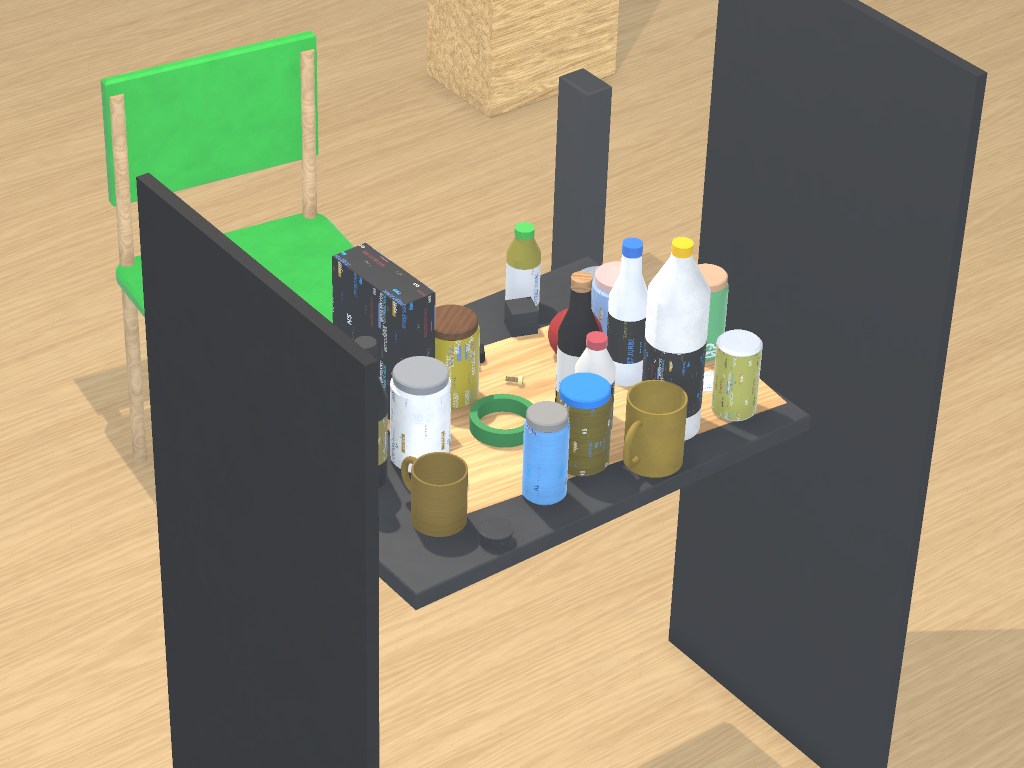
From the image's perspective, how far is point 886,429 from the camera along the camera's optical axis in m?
4.24

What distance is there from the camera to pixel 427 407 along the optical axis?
3.76 m

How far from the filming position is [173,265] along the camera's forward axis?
3673 millimetres

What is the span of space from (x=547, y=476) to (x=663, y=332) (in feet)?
0.87

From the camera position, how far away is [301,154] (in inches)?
204.04

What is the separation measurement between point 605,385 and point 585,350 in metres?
0.07

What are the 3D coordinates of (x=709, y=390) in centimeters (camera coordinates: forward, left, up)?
(401.1, -29.1, -1.0)

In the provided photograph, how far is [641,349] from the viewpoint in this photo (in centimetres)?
398.7

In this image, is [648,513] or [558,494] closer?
[558,494]

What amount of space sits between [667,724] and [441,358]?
3.796 feet

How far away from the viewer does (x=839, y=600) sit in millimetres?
4498

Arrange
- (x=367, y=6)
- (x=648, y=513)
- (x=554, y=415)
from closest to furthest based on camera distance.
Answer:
(x=554, y=415) → (x=648, y=513) → (x=367, y=6)

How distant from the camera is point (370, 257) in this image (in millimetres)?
3890

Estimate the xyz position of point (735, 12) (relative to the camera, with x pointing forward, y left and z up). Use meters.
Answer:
(4.196, -0.345, 0.573)

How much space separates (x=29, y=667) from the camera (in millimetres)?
4869

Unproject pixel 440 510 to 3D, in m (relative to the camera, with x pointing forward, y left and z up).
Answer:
(3.689, 0.097, -0.171)

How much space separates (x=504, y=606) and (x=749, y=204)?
106.9 cm

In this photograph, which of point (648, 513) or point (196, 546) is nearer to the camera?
point (196, 546)

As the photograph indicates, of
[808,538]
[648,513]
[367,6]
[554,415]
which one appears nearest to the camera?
[554,415]

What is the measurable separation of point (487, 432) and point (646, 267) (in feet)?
7.13

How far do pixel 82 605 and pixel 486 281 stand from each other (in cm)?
133.9

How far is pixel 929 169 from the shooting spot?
3954 mm
